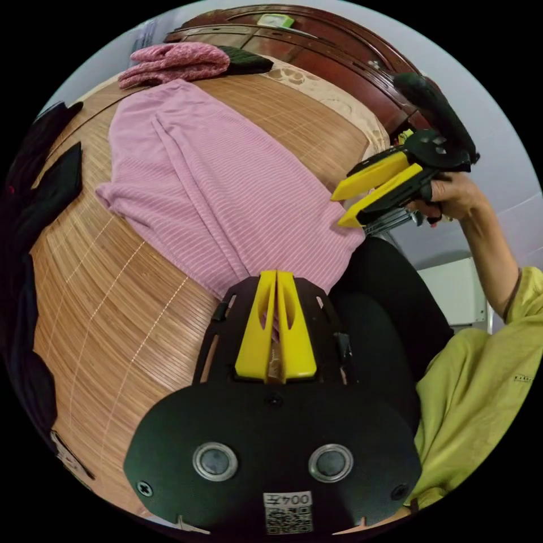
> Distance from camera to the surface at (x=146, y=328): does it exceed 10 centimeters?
yes
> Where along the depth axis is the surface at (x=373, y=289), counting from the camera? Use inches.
12.3 inches
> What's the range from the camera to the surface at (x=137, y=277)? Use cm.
17.4 centimeters
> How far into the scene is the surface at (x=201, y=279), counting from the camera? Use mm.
195 millimeters
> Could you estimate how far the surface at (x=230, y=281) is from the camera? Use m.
0.202 meters
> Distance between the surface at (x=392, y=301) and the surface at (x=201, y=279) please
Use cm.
37.3 centimeters
